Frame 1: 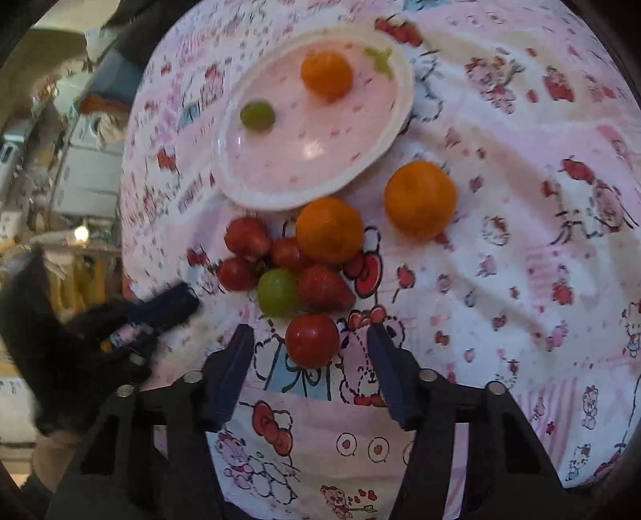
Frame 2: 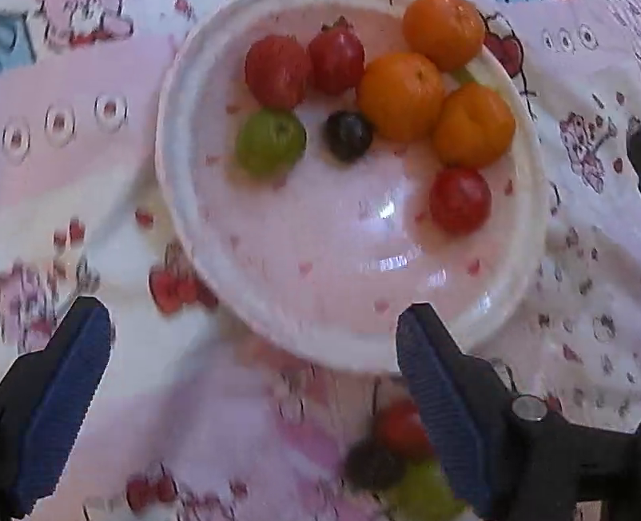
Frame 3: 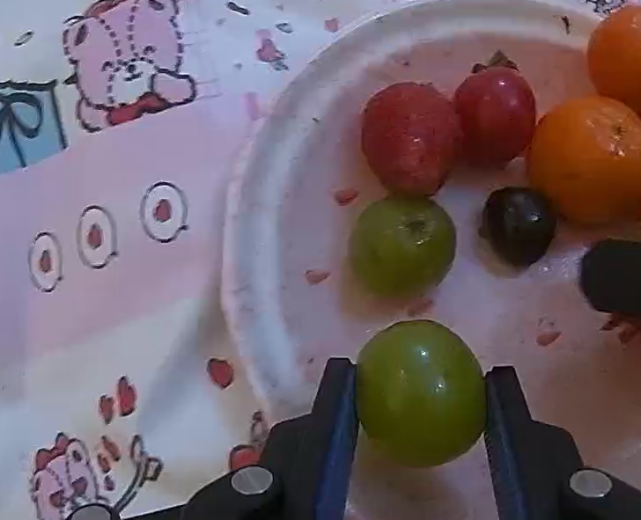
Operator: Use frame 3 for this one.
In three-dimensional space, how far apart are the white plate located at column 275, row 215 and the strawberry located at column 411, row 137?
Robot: About 1.8 inches apart.
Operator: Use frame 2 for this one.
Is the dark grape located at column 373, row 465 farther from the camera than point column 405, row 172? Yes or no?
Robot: no
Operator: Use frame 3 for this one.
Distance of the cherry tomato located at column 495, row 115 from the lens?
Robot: About 6.4 inches from the camera.
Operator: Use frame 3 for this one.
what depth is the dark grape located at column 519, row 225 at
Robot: It's roughly 6.4 inches from the lens.
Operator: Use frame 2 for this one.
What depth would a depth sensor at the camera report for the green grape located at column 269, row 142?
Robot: About 7.9 inches.
